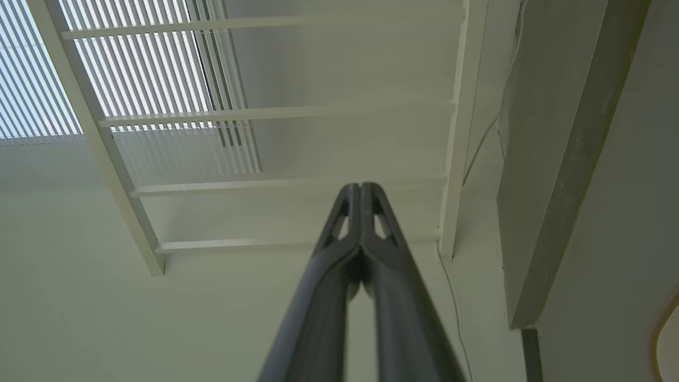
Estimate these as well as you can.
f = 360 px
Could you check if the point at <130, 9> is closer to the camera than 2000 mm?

yes

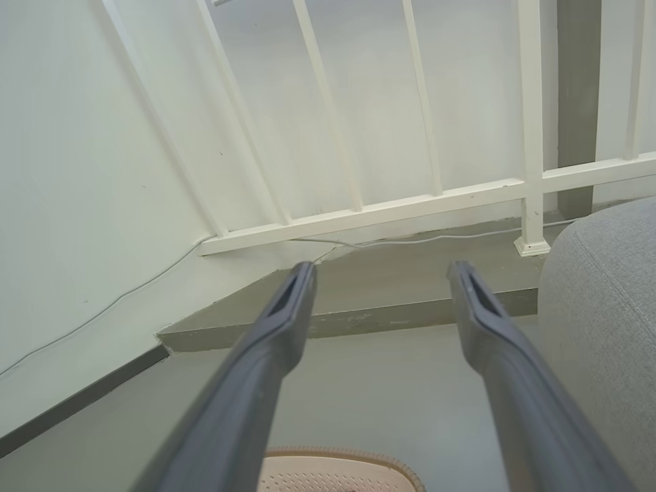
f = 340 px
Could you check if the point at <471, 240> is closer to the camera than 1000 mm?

yes

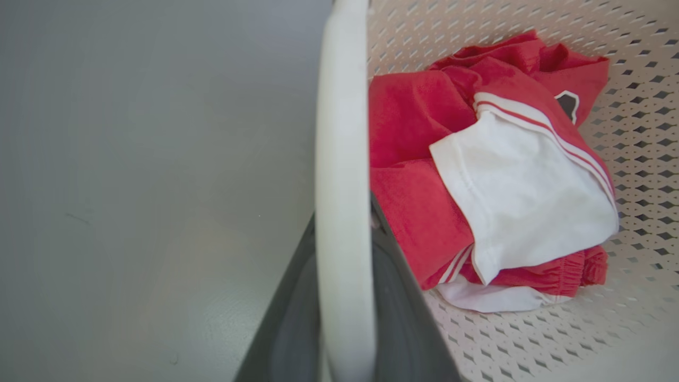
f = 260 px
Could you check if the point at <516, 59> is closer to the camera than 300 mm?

yes

